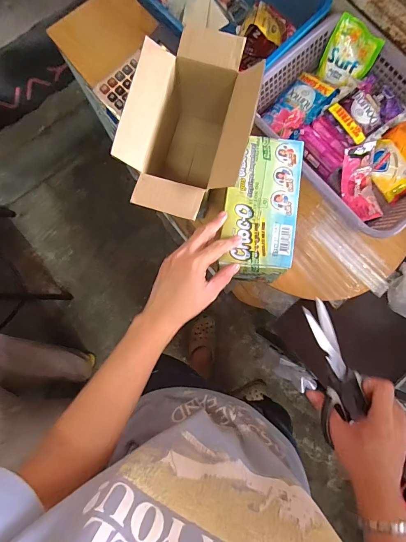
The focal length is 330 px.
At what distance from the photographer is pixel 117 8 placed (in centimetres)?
67.3

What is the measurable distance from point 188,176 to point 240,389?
37.31 inches

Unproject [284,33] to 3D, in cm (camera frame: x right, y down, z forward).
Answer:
(15.5, -44.8, 62.6)

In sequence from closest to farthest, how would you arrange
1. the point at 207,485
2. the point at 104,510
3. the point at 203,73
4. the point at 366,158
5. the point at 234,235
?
1. the point at 104,510
2. the point at 207,485
3. the point at 234,235
4. the point at 203,73
5. the point at 366,158

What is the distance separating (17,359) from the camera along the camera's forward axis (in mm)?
829

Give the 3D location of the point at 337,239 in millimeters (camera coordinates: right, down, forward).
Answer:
(244, -56, 600)

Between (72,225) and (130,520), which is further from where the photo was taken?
(72,225)

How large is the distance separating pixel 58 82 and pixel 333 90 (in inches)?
56.11

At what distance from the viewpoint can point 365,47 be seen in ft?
1.916

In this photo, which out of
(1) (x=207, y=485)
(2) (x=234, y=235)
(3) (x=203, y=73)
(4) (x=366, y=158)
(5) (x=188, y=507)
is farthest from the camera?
(4) (x=366, y=158)

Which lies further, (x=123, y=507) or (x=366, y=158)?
(x=366, y=158)

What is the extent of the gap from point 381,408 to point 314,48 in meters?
0.604

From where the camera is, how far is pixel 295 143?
0.488 metres

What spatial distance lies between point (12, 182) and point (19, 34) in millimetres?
884

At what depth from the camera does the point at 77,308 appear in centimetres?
134.8

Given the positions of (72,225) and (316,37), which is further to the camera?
(72,225)

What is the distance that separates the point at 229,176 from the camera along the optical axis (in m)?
0.467

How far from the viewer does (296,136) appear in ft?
1.960

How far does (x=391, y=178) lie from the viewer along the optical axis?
59.1 cm

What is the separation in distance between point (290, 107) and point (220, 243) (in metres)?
0.352

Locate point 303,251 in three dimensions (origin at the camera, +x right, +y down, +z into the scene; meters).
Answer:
(0.183, -0.036, 0.604)

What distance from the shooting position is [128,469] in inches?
12.63

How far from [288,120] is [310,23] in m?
0.161
